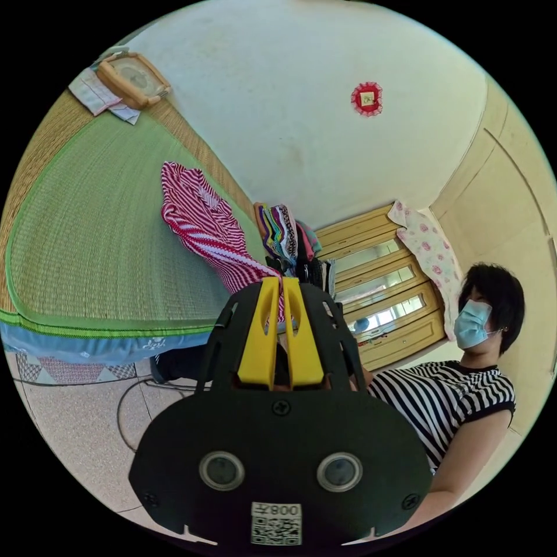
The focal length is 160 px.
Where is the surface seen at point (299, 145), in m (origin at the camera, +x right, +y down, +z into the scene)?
(0.148, -1.006, 1.001)

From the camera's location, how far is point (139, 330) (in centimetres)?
23.8

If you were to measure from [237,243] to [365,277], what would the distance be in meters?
1.721

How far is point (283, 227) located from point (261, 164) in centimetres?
54.6

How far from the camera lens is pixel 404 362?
4.784 feet

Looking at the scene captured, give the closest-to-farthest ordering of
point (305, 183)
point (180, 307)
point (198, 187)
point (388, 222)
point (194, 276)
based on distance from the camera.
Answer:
1. point (180, 307)
2. point (194, 276)
3. point (198, 187)
4. point (305, 183)
5. point (388, 222)

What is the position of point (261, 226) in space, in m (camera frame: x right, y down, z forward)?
(-0.146, -0.449, 1.392)

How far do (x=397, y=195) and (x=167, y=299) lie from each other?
2.707 meters

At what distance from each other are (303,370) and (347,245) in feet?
7.326

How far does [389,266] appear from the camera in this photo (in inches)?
72.63

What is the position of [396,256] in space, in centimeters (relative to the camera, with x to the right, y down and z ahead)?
(155.3, -30.1, 183.6)

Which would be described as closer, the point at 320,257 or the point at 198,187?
the point at 198,187

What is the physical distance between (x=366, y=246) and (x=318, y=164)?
1.256 meters

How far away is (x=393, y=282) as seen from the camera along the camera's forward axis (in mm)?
1792

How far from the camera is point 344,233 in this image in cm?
209.3

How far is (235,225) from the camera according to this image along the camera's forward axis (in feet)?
2.867

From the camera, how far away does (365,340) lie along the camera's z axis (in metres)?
1.728

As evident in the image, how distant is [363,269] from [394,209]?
105.2cm

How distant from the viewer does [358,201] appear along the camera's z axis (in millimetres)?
1812

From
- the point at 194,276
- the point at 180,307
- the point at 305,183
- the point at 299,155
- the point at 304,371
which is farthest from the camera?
the point at 305,183

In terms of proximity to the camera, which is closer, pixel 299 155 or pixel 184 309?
pixel 184 309

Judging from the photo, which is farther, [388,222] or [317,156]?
[388,222]

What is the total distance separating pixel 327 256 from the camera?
2093 millimetres
